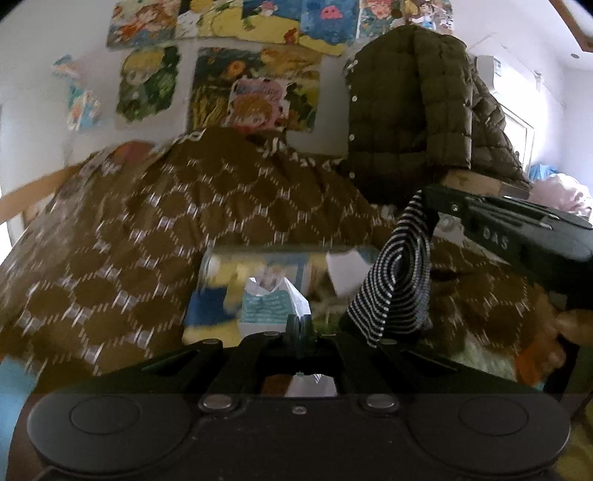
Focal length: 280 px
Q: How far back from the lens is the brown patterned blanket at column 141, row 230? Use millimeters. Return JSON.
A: {"result_mm": 475}
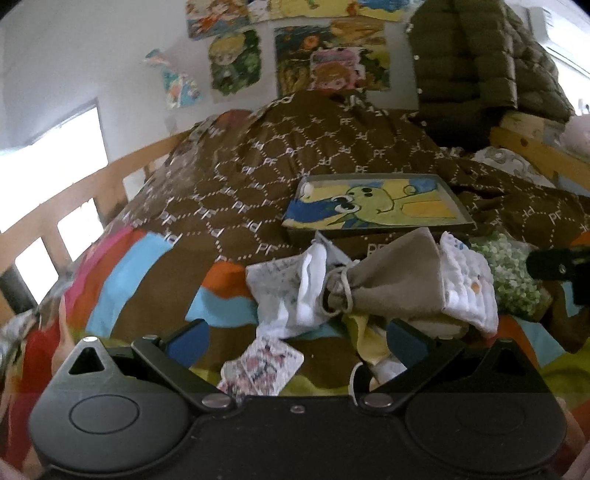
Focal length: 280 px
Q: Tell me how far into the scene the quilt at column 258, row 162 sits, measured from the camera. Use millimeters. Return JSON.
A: {"result_mm": 701}
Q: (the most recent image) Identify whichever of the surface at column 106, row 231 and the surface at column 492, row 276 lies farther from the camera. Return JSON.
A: {"result": "surface at column 106, row 231"}
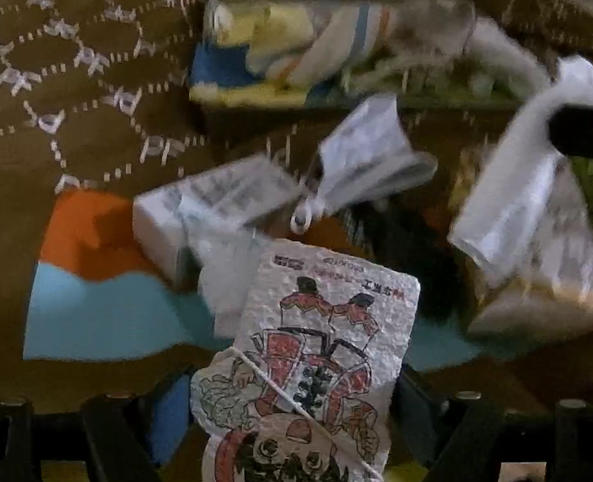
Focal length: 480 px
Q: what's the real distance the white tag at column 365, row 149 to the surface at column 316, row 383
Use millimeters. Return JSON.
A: {"result_mm": 216}
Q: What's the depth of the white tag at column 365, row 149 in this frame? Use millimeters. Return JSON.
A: {"result_mm": 318}
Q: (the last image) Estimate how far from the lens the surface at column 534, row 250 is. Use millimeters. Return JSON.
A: {"result_mm": 274}
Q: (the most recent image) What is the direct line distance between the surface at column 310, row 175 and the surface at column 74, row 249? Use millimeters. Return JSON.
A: {"result_mm": 161}
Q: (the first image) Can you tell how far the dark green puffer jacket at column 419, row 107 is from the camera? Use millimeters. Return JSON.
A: {"result_mm": 720}
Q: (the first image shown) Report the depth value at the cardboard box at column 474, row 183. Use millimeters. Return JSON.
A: {"result_mm": 640}
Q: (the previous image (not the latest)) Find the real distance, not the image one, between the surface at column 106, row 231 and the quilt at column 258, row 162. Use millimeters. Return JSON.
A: {"result_mm": 426}
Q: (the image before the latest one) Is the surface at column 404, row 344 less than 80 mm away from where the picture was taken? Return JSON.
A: {"result": false}
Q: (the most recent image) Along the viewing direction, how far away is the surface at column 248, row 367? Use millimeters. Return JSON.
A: {"result_mm": 134}
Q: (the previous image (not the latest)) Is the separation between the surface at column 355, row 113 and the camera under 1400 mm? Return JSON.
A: {"result": true}
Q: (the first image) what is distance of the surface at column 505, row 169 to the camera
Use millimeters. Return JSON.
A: {"result_mm": 682}
